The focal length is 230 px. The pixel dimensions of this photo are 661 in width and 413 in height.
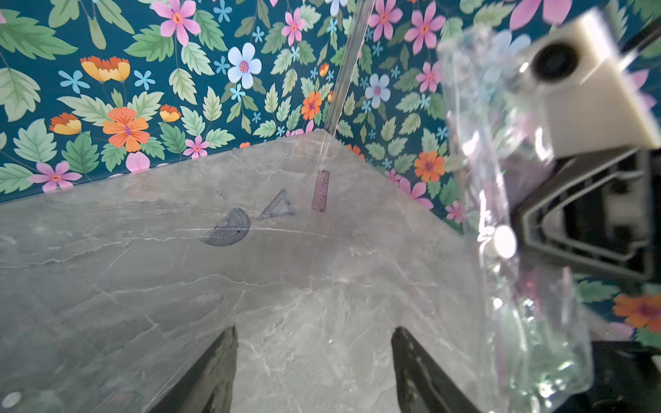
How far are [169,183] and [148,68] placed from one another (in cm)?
19.7

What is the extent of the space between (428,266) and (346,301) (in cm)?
22.0

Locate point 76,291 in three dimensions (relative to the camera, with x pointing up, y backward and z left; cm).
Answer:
(-10.5, -30.8, 32.4)

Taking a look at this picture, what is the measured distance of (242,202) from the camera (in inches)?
19.28

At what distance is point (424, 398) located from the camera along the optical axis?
0.069 m

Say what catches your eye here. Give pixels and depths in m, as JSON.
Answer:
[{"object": "set square", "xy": [277, 207], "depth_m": 0.505}, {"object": "protractor", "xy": [229, 229], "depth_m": 0.437}, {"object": "ruler", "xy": [321, 191], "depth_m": 0.584}]

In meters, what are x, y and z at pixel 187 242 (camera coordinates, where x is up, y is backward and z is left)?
(-0.055, -0.397, 0.227)

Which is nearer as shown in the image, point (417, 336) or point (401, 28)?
point (417, 336)

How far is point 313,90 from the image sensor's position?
70.8 cm

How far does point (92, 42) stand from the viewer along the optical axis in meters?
0.352

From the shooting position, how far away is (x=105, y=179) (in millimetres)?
442

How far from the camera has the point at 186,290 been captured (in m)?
0.344

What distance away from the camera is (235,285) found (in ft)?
1.209

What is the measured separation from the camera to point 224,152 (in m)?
0.588

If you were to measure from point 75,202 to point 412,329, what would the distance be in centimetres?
61.3

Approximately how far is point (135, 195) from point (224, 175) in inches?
6.67

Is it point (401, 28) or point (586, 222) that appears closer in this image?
point (586, 222)

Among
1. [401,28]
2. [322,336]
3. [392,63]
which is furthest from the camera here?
[392,63]
